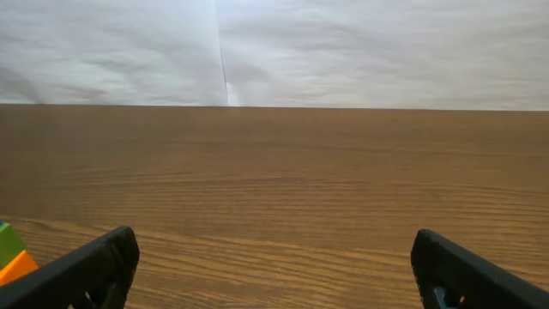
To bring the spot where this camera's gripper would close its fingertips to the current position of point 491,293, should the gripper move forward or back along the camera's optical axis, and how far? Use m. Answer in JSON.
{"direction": "back", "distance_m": 0.034}

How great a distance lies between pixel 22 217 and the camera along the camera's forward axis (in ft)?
1.228

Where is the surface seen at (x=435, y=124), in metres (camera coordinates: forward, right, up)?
(0.539, 0.311, 0.066)

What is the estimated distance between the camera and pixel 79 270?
0.232 ft

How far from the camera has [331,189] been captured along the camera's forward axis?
39.4cm

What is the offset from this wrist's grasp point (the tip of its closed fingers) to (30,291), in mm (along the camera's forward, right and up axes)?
(-37, -54, 0)

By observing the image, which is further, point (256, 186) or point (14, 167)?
point (14, 167)

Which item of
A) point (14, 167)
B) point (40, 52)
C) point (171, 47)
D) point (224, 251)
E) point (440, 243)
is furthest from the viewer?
point (40, 52)

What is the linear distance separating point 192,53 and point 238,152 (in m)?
0.275

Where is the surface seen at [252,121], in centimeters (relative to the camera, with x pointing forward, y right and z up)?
(58.8, -4.7, 7.6)

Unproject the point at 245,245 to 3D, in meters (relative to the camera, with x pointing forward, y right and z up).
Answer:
(0.316, -0.033, -0.099)

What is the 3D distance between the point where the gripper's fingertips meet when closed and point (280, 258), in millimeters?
216

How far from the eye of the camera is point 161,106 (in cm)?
68.4

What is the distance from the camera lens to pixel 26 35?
25.50 inches

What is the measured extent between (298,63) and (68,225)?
0.481 meters

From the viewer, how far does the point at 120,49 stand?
24.83 inches

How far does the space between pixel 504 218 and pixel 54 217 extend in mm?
571

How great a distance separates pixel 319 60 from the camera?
574mm

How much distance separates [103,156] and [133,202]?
170 mm

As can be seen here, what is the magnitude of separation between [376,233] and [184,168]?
303mm

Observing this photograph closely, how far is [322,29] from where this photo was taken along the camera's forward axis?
54.0 cm

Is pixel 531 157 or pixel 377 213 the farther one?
pixel 531 157

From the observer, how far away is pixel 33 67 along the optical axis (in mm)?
691

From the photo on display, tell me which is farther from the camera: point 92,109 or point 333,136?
point 92,109

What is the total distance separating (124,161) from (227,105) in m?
0.270

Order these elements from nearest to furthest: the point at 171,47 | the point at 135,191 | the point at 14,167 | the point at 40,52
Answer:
1. the point at 135,191
2. the point at 14,167
3. the point at 171,47
4. the point at 40,52

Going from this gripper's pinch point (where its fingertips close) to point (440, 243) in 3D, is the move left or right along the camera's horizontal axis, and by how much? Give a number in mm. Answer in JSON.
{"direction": "right", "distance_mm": 49}
